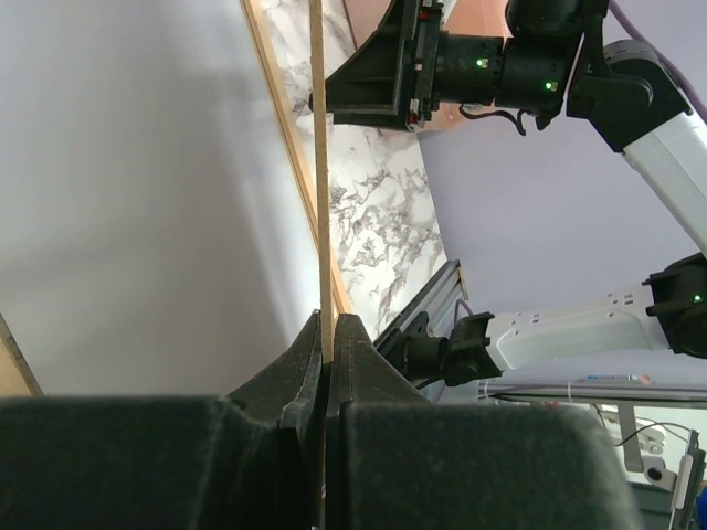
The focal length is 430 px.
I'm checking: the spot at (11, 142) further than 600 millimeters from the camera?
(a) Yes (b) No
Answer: b
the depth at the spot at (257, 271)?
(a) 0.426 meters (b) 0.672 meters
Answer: a
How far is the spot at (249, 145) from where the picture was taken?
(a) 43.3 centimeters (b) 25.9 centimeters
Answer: a
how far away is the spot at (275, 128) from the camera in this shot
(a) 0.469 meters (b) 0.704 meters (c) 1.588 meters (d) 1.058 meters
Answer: a
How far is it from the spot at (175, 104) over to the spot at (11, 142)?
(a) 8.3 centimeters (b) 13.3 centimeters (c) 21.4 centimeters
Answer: b
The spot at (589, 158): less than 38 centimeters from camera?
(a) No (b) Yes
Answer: a
